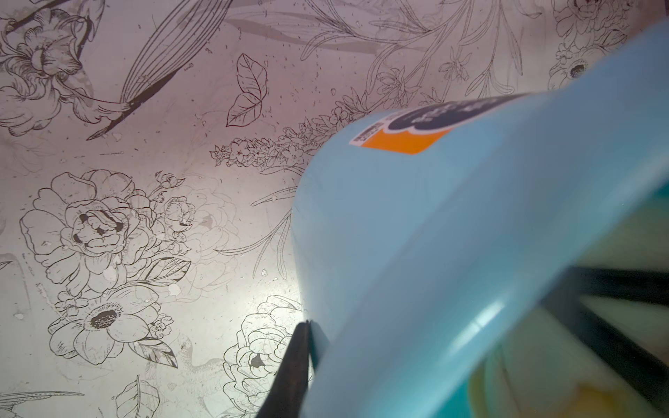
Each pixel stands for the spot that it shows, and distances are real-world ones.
straight-line distance point (221, 159) to point (164, 226)	3.2 in
spatial distance point (208, 191) to point (359, 92)	7.2 in
point (206, 123) depth value	8.8 in
point (359, 92) depth	9.8 in
3D dist point (97, 377) to point (206, 123)	10.0 in
